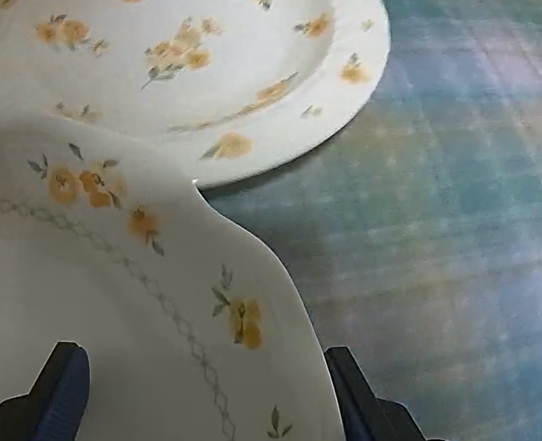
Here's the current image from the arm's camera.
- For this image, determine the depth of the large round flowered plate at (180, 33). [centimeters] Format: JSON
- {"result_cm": 24.1}
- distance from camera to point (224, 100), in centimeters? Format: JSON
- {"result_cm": 21.6}
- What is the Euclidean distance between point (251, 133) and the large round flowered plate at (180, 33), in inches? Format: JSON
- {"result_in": 4.0}
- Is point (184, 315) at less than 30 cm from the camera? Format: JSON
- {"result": true}
